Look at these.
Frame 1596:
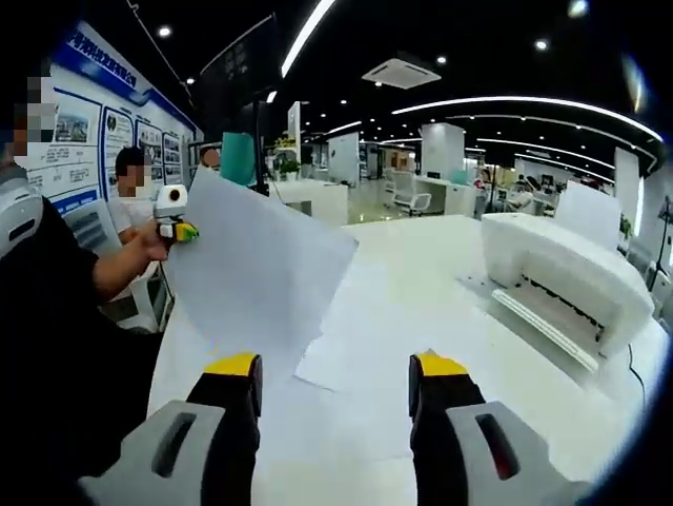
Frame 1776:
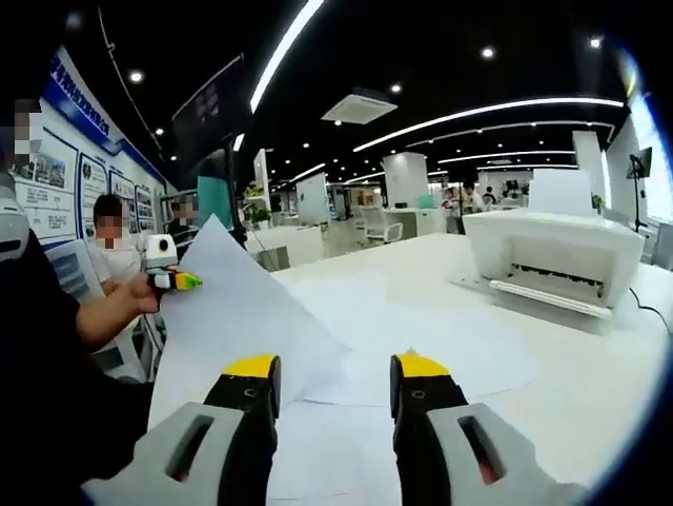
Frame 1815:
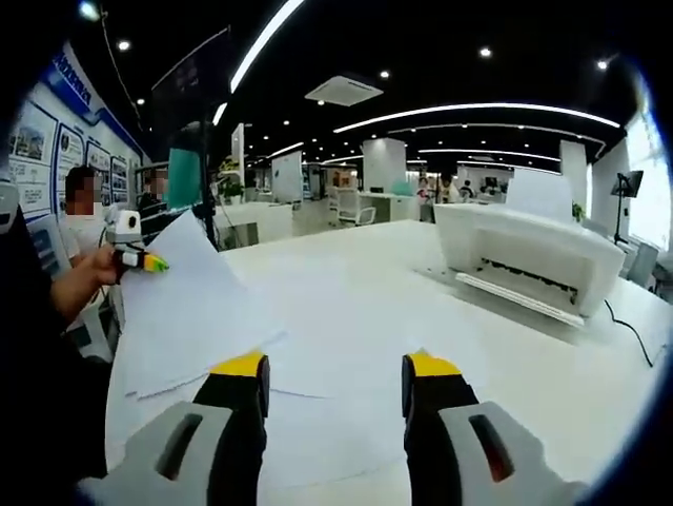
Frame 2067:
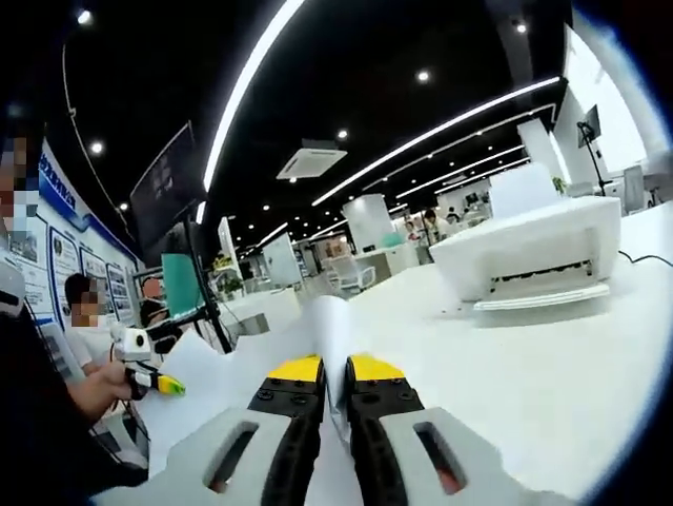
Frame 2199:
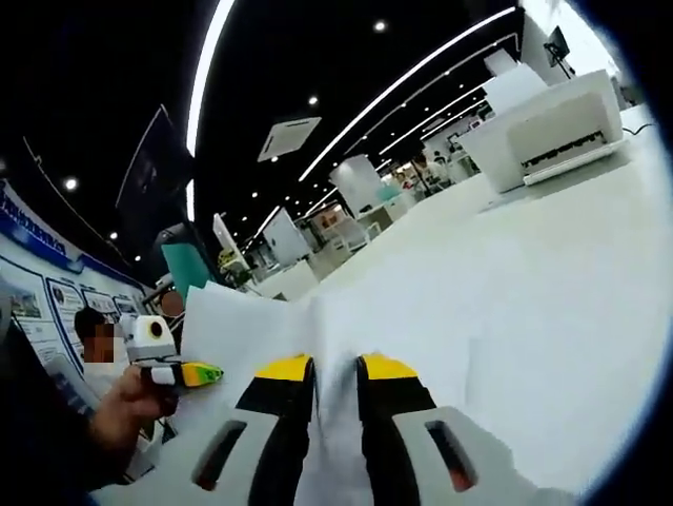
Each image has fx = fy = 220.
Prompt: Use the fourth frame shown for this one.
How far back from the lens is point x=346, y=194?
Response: 567.3 cm.

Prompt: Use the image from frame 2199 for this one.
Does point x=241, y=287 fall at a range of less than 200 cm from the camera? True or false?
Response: False.

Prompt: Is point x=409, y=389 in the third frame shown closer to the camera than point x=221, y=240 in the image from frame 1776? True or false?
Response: True.

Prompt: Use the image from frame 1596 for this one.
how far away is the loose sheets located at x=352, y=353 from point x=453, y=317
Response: 17.7 cm.

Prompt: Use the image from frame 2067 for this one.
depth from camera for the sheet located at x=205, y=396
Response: 26.2 cm.

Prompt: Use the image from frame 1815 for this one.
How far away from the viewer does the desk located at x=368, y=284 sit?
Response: 40.5 cm.

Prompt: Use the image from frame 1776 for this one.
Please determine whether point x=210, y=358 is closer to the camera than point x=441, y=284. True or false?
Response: True.

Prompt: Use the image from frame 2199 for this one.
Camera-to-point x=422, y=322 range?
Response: 19.2 cm.

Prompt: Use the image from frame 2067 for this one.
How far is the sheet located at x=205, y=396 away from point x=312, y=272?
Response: 507.2 cm.

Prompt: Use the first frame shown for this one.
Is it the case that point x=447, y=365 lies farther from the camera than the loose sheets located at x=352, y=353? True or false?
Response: False.

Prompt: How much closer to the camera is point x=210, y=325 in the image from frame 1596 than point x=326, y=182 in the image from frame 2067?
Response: 488.2 cm.

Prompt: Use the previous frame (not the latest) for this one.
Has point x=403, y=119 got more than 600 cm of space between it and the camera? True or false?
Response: False.

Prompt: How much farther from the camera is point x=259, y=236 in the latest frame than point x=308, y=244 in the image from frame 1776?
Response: 291.7 cm.

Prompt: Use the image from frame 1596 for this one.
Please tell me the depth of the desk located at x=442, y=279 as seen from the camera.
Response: 42.7 cm.

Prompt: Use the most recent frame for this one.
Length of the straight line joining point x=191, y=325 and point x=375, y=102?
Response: 453.1 cm.

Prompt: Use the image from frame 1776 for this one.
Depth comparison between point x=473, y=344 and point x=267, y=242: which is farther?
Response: Point x=267, y=242.

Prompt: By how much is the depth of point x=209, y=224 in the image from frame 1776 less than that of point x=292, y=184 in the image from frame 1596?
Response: 219.8 cm.

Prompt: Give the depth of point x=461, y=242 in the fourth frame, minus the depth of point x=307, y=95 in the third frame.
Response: -247.9 cm.

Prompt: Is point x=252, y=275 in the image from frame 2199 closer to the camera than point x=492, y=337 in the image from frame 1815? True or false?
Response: False.

